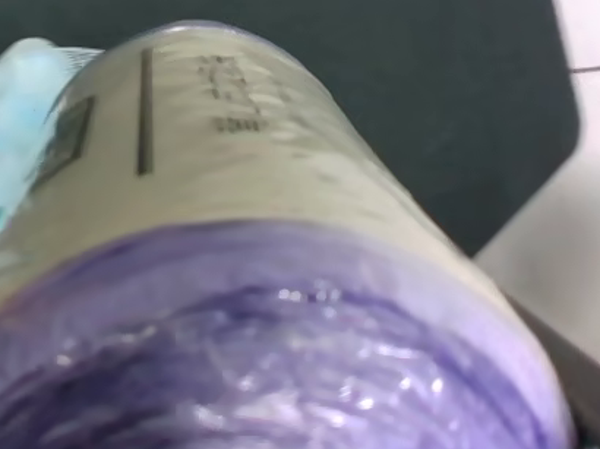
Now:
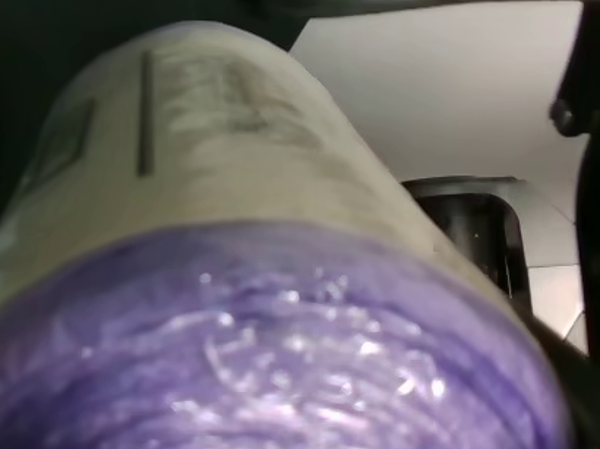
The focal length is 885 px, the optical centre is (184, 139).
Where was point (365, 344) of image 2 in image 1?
moved
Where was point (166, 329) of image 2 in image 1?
moved
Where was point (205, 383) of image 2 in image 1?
moved
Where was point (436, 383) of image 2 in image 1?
moved
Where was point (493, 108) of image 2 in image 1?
out of view
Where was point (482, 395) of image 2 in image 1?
moved
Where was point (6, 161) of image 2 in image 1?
hidden
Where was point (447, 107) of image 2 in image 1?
out of view
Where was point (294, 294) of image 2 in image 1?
moved
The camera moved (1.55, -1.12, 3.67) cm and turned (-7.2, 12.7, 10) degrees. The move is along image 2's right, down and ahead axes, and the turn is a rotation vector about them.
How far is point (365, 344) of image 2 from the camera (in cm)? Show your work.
Same point in image 1: it moved, so can't triangulate
Depth ≈ 7.0 cm
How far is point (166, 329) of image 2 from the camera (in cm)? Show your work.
Same point in image 1: it moved, so can't triangulate
Depth ≈ 7.0 cm
